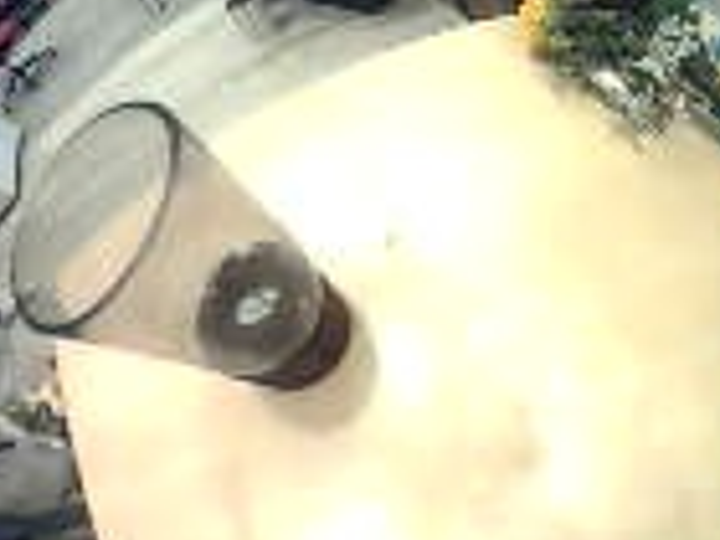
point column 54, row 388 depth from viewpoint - 978 millimetres
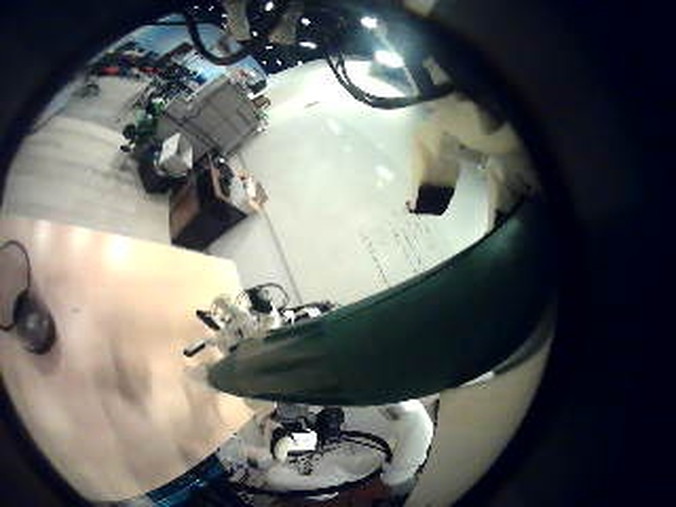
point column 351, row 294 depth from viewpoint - 1029 millimetres
